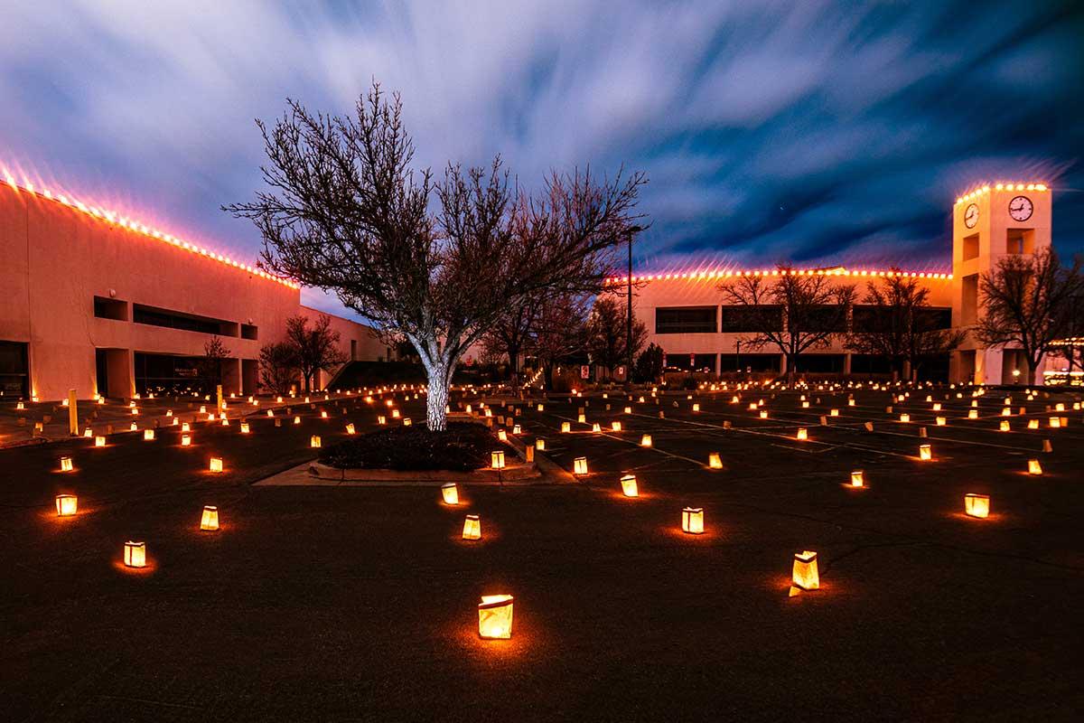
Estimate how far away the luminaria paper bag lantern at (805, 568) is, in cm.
459.8
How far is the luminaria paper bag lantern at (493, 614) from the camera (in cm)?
369.5
